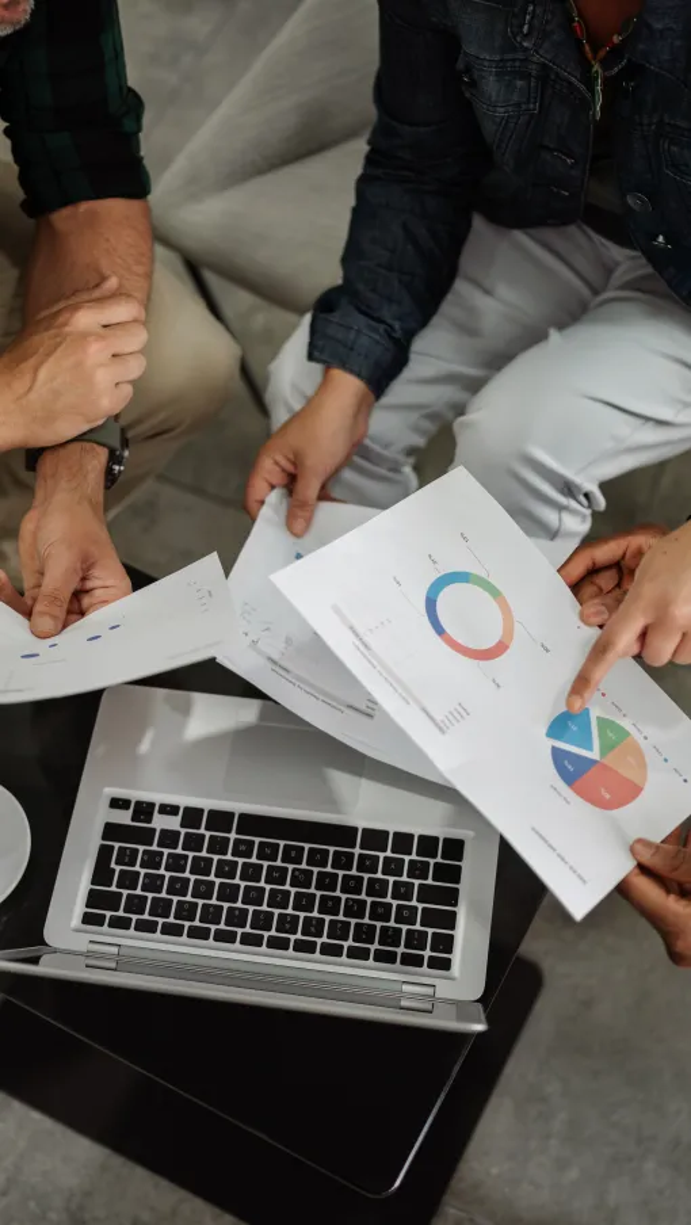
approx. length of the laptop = 29 cm
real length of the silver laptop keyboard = 25 cm
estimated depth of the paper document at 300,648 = 116 cm
